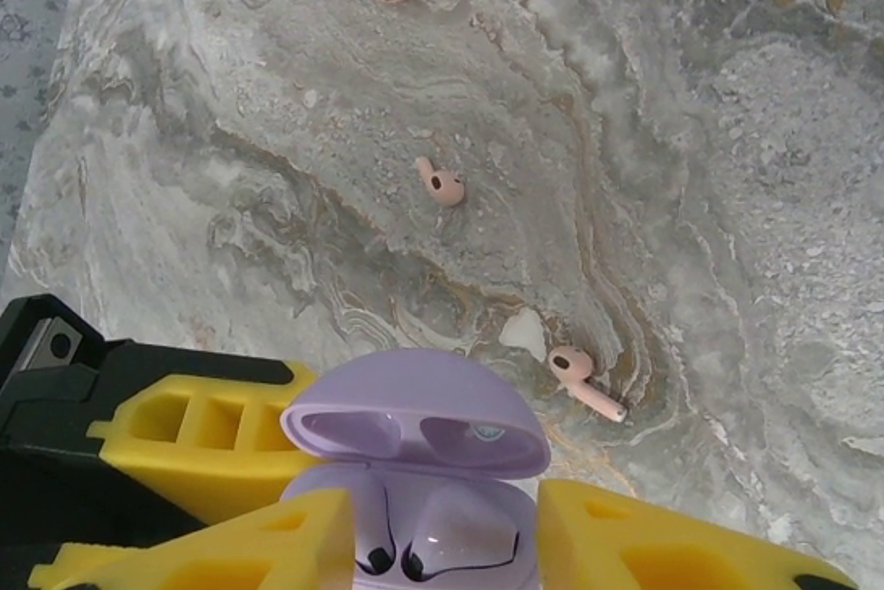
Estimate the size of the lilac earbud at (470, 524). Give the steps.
Physical size: about 1.6 cm
Opposite edges: (414, 536), (509, 517)
Apparent size = sqrt((509 - 414)^2 + (536 - 517)^2) = 97 px
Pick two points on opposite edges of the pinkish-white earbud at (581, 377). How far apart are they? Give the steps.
Physical size: about 3.3 cm
Opposite edges: (557, 348), (619, 423)
Apparent size = sqrt((619 - 557)^2 + (423 - 348)^2) = 97 px
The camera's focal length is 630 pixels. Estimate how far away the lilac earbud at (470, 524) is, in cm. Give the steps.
Depth = focal length * physical size / apparent size = 630 * 1.6 / 97 = 10.4 cm
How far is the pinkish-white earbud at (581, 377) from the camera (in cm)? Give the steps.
Depth = focal length * physical size / apparent size = 630 * 3.3 / 97 = 21.4 cm
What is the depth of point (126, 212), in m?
0.446
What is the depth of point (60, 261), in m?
0.505
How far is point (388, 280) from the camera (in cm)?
29.1
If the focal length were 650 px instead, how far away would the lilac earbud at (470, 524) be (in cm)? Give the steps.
Depth = focal length * physical size / apparent size = 650 * 1.6 / 97 = 10.7 cm
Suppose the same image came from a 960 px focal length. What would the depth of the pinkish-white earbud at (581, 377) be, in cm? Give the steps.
Depth = focal length * physical size / apparent size = 960 * 3.3 / 97 = 32.7 cm
